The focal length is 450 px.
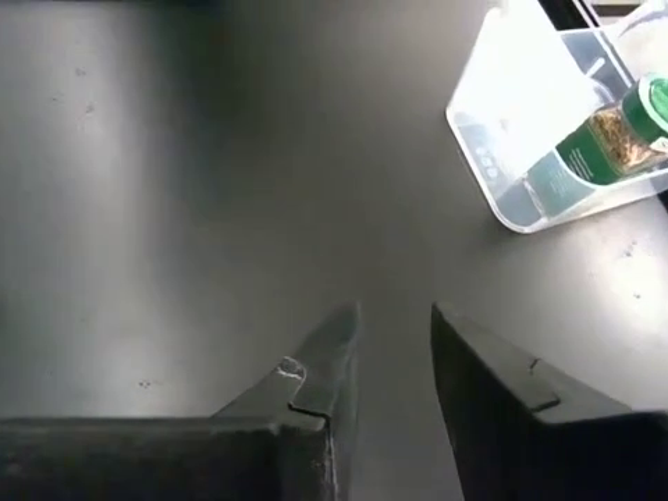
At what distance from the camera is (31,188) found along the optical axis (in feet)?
0.874

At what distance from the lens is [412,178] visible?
12.68 inches

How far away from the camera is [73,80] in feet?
0.979

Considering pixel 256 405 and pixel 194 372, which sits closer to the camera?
pixel 256 405

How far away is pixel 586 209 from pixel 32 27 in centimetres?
39.2

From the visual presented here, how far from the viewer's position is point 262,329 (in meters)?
0.261

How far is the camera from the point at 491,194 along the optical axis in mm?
321

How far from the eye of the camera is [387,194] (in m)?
0.313

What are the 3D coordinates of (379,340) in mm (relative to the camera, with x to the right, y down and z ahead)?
(28, 54, 272)

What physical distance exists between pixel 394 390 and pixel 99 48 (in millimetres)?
294

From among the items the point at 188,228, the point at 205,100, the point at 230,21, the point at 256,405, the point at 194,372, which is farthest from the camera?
the point at 230,21

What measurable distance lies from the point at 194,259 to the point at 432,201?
16.3 centimetres

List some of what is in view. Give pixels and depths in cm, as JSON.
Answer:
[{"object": "green-lidded jar", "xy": [622, 128], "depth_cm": 25.2}]

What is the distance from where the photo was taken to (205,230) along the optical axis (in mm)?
277

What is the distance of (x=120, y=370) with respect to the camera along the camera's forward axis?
23.9 cm

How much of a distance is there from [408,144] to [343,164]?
0.056 meters

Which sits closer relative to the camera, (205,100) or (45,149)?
(45,149)

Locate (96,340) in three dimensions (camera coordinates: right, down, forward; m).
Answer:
(-0.123, 0.047, 0.242)
